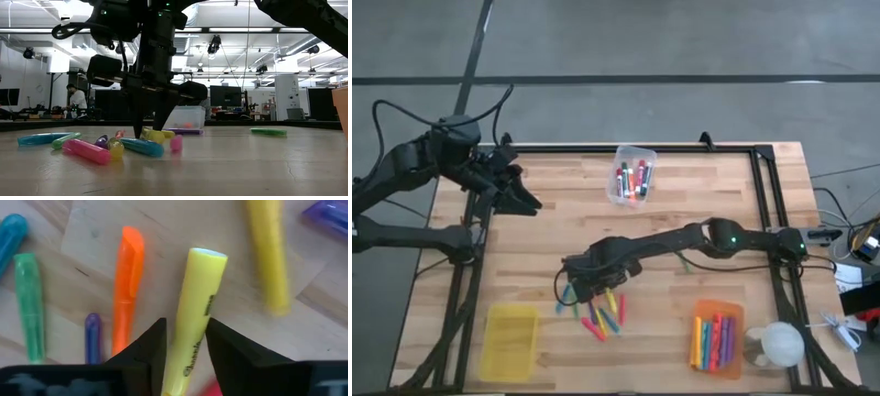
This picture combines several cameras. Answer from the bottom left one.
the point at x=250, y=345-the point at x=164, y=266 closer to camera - the point at x=250, y=345
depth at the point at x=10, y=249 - 10cm
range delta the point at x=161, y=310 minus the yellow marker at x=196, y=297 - 2cm
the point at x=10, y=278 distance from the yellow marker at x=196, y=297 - 11cm
